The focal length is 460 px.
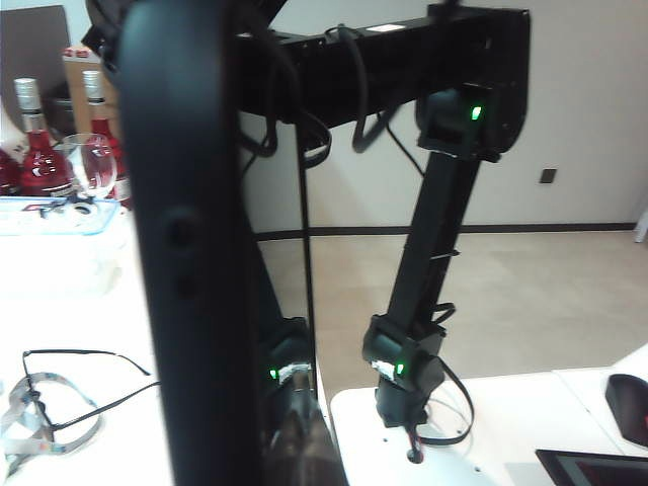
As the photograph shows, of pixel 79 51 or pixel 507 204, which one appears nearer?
pixel 79 51

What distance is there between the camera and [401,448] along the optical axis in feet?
1.75

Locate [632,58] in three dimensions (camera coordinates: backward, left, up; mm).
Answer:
(-2713, -1769, 1099)

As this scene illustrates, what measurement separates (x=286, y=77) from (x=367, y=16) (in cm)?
211.5

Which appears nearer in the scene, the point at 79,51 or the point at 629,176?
the point at 79,51

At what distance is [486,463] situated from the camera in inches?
20.80

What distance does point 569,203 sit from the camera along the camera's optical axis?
3.14 metres

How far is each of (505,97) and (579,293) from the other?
8.007 ft

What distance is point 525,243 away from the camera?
116.68 inches

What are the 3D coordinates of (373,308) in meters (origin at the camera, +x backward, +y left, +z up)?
(-1.997, -0.176, -0.279)

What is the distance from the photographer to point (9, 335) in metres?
0.64

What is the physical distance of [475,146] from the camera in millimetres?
401

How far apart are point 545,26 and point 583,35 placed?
26.3 centimetres

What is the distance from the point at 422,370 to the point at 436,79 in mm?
300

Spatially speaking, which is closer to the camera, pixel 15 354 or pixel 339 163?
pixel 15 354

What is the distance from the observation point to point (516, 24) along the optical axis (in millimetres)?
353

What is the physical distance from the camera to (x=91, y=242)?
2.212 ft
